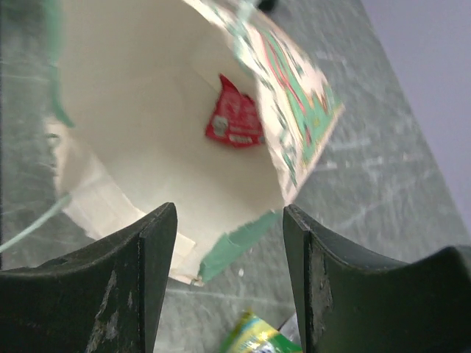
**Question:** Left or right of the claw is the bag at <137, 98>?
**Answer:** left

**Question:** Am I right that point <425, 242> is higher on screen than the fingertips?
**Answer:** no

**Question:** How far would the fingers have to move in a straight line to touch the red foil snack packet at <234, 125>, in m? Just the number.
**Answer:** 0.259

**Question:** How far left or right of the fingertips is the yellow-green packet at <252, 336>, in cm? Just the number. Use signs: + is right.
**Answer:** +1.5

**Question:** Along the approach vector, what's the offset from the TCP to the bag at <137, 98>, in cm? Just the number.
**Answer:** 21.8

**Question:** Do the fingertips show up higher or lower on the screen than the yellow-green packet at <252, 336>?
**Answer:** higher

